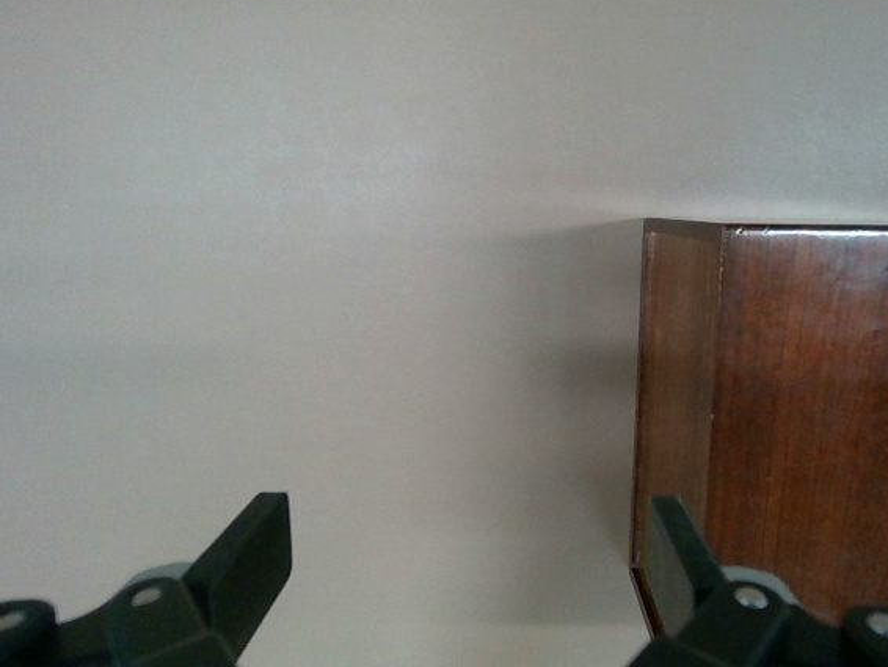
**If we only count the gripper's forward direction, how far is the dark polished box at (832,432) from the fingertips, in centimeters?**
19.5

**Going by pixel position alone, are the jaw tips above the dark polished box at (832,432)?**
no

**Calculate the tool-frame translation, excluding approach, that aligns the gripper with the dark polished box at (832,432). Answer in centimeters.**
right 20.4, down 3.6

